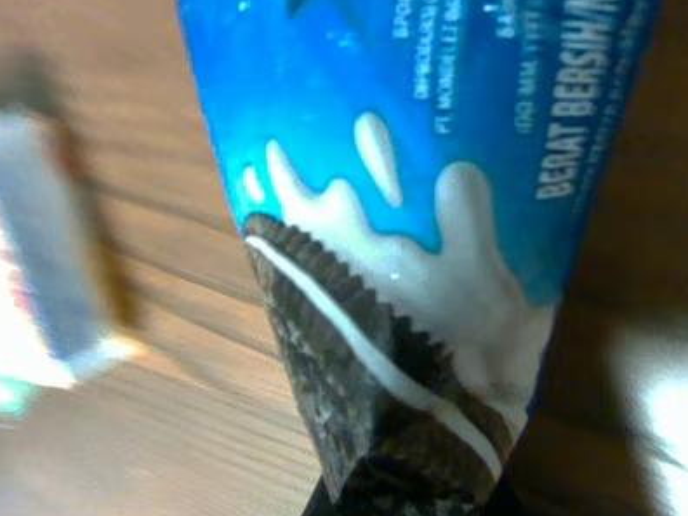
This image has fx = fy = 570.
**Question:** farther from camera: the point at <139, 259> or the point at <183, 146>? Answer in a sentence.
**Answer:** The farther one is the point at <139, 259>.

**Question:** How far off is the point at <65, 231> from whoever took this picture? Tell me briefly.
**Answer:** Close to 0.169 meters.

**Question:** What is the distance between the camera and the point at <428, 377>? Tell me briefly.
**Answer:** 0.060 meters, roughly.

